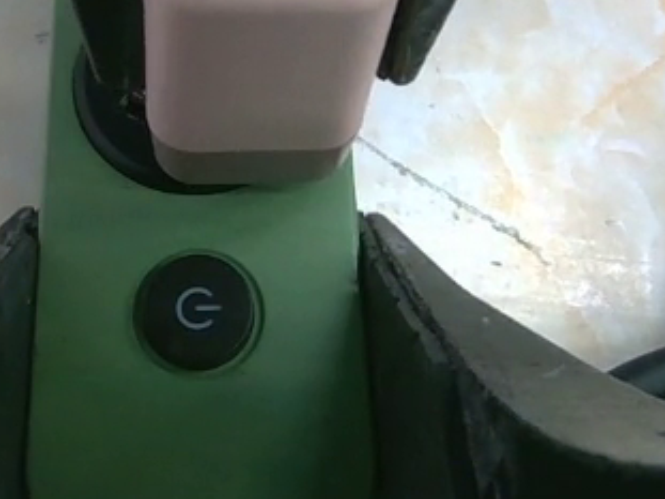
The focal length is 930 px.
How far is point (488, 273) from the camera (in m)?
0.162
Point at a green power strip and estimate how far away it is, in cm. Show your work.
Pixel: (197, 465)
Endpoints: (41, 273), (355, 288)
Size in the image = √((355 - 41)² + (288 - 273)²) = 314 px
Real size ≈ 4.3 cm
Depth = focal length · real size / size in the image = 930 · 4.3 / 314 = 12.7 cm
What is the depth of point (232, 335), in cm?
12.3
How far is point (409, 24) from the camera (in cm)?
10.2
